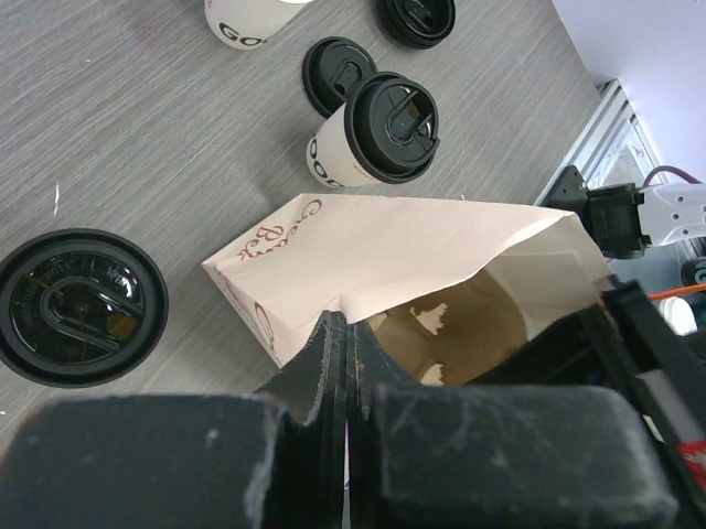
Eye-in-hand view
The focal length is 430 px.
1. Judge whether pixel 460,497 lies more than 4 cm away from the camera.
No
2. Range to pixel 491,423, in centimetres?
It's 3.3 cm away.
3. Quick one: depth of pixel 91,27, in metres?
Pixel 91,27 sits about 0.340 m away.
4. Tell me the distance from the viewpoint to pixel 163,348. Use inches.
I'd say 14.3 in.
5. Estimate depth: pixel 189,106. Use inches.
Its depth is about 14.9 in.
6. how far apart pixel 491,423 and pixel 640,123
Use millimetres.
My estimate is 917 mm.
